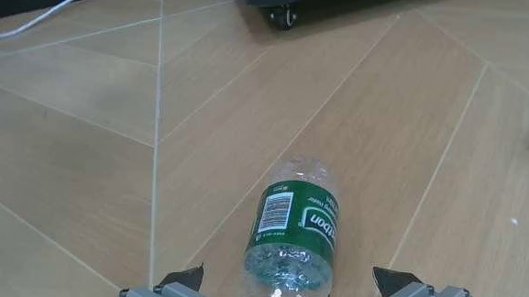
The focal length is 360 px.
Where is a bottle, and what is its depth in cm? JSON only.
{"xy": [291, 247], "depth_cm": 21.5}
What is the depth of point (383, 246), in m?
0.276
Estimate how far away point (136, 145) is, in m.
0.415
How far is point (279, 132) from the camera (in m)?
0.390
